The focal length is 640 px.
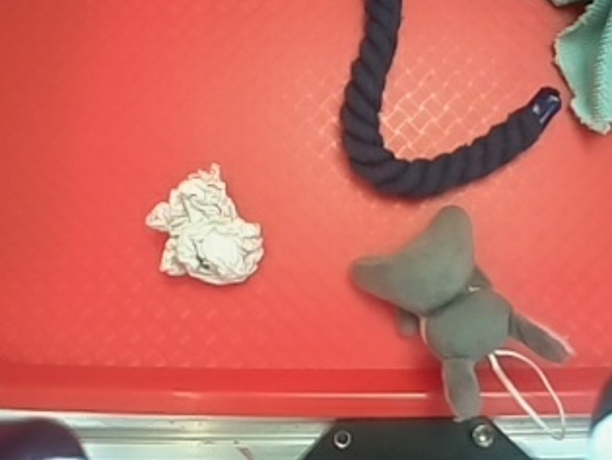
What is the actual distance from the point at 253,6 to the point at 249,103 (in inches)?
1.87

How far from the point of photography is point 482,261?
0.923 ft

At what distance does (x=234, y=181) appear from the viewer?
0.967 ft

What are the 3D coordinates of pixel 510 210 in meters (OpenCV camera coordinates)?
(0.091, -0.008, 0.283)

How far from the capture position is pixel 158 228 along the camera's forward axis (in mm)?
273

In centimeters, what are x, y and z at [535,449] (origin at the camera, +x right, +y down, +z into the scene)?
(9.8, 9.5, 27.1)

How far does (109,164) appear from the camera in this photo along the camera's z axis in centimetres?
30.0

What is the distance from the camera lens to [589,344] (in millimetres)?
275

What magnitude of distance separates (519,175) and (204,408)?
17.1 centimetres

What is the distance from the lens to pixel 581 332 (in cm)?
27.6

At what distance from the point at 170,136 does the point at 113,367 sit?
0.350ft

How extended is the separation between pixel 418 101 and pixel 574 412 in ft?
0.500

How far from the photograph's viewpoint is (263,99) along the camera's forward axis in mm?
297

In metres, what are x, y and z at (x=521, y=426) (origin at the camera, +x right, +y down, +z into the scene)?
(0.092, 0.085, 0.270)

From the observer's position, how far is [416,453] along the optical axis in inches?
10.45

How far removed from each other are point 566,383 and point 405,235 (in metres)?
0.093

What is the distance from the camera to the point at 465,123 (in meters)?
0.289

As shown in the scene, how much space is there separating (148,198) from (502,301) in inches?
6.39
